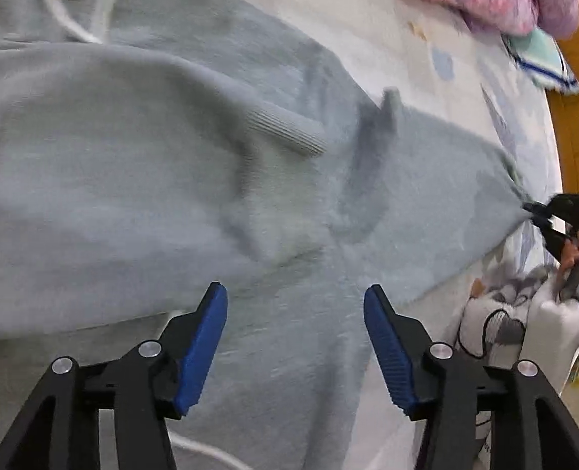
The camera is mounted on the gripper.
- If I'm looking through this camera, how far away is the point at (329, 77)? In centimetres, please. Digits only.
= 22.4
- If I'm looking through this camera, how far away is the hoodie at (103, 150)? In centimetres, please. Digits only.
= 13.8
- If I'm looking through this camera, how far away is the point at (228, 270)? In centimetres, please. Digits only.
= 17.3
